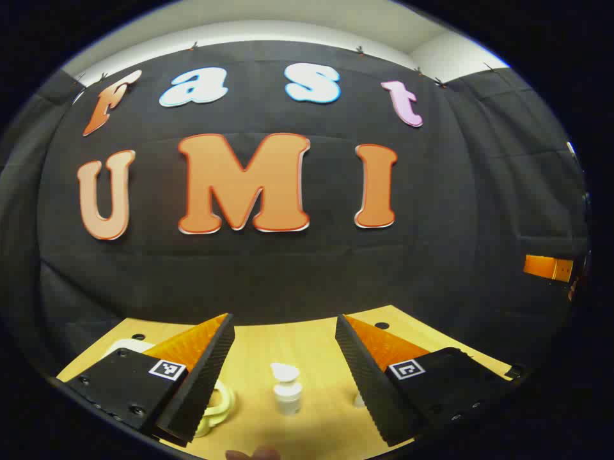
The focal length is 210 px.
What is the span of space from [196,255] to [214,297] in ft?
0.540

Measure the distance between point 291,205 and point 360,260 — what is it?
30.9 centimetres

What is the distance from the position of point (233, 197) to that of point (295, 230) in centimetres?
20.2

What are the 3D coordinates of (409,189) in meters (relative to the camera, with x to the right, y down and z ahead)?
(0.352, -0.155, 0.623)

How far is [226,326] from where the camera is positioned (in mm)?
114

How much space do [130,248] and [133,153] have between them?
0.345 metres

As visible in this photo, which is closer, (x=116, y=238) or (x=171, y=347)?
(x=171, y=347)

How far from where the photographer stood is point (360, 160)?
578 millimetres

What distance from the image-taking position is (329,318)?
2.344 feet

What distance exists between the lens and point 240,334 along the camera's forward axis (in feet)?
1.925

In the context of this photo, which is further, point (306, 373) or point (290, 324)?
point (290, 324)

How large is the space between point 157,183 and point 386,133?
0.717 meters

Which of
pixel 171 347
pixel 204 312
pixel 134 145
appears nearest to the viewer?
pixel 171 347

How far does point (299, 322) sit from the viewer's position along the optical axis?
0.688 metres

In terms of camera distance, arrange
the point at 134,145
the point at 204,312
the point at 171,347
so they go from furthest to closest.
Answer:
the point at 204,312, the point at 134,145, the point at 171,347

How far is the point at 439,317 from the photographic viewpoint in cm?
61.8

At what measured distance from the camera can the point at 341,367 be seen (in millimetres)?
441

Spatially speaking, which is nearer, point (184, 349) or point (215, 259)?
point (184, 349)

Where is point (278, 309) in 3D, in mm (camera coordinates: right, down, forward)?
(-88, 297, 619)

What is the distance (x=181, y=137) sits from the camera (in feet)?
1.428

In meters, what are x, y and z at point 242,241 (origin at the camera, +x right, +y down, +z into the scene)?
(-0.180, 0.035, 0.546)

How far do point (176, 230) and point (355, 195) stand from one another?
54.0 cm

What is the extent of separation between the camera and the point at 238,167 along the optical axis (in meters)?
0.497
